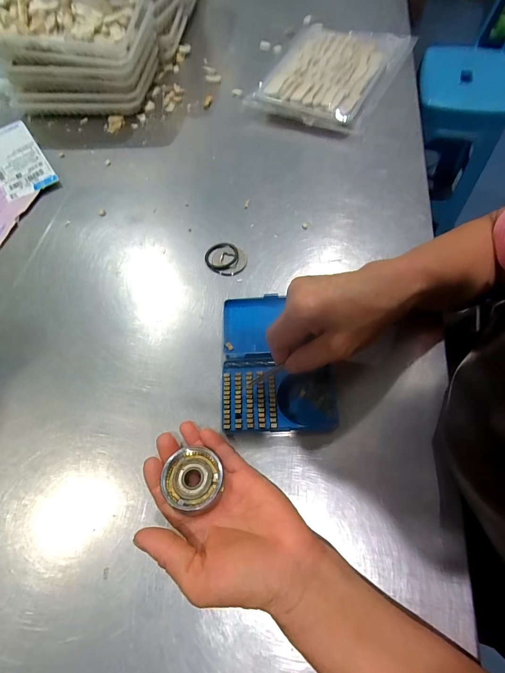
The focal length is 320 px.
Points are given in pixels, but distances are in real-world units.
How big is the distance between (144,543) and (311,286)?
8.24 inches

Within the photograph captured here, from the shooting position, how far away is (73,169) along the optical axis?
48.5 centimetres

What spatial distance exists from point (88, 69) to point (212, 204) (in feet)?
0.97

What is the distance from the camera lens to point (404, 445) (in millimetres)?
288

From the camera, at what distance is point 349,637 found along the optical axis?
0.20 metres

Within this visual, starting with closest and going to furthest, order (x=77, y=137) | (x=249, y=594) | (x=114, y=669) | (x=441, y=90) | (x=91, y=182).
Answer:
(x=249, y=594) < (x=114, y=669) < (x=91, y=182) < (x=77, y=137) < (x=441, y=90)

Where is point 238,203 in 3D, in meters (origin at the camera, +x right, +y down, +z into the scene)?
(-0.019, -0.182, 0.440)

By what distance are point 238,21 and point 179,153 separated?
0.56 metres

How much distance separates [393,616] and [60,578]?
25.2cm

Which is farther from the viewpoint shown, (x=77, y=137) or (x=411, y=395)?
(x=77, y=137)

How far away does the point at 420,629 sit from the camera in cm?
21.1

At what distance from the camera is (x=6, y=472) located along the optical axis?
0.30m

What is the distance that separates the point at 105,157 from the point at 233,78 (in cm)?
29.6

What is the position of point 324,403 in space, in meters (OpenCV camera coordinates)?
(0.068, 0.063, 0.305)

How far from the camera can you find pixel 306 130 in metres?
0.49

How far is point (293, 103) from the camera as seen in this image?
0.49 metres

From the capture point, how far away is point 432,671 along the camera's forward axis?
0.627 ft

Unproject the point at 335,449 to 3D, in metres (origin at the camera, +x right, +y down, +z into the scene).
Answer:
(0.075, 0.102, 0.291)

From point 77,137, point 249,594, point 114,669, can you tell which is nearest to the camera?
point 249,594

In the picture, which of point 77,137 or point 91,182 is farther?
point 77,137

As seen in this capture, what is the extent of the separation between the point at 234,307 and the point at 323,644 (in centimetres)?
27.7

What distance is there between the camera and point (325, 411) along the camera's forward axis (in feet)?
0.99

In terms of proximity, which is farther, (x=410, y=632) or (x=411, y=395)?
(x=411, y=395)
